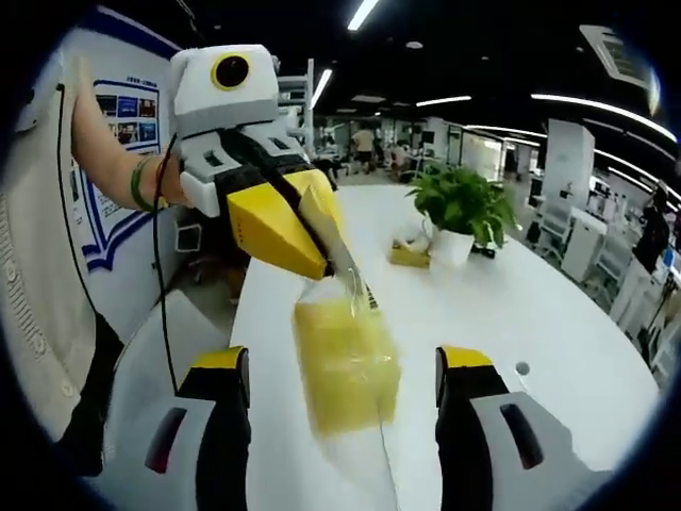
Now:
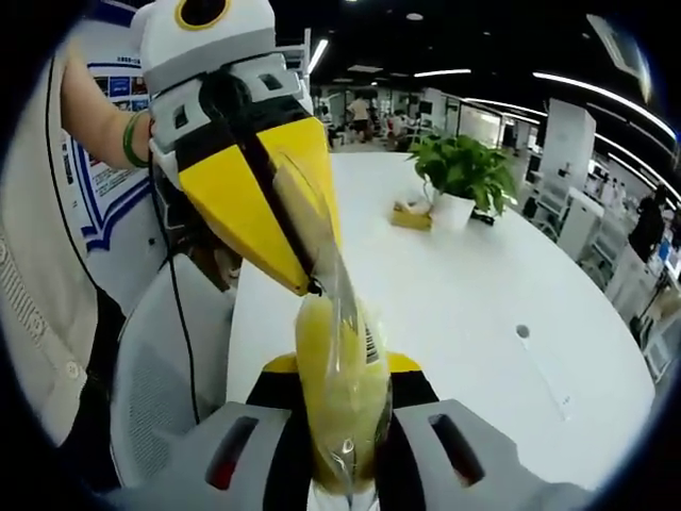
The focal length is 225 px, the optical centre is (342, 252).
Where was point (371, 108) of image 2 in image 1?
[376, 138]
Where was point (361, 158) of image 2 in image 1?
[363, 193]
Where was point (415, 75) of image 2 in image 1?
[417, 104]
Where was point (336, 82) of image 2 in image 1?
[340, 112]
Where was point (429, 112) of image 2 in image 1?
[431, 141]
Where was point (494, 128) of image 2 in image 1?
[495, 154]
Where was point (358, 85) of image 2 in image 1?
[361, 115]
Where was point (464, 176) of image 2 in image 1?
[462, 211]
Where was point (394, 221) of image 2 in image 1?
[393, 260]
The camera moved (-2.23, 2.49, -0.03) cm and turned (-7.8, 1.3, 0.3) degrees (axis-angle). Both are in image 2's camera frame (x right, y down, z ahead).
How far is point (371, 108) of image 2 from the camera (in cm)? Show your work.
Same point in image 1: (376, 138)
Lens distortion: too large to triangulate
Depth: about 509.5 cm
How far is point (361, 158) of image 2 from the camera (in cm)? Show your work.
Same point in image 1: (363, 193)
Lens distortion: small
Corrected for the turn = (363, 193) rotated by (7.8, -1.3, -0.3) degrees = (358, 159)
Parallax in x = 358 - 361 = -3 px, too small to triangulate
Depth: about 153.1 cm
